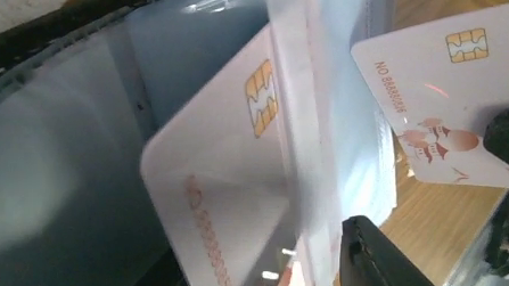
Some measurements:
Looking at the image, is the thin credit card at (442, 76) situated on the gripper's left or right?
right
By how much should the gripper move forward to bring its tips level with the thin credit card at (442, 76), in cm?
~4 centimeters
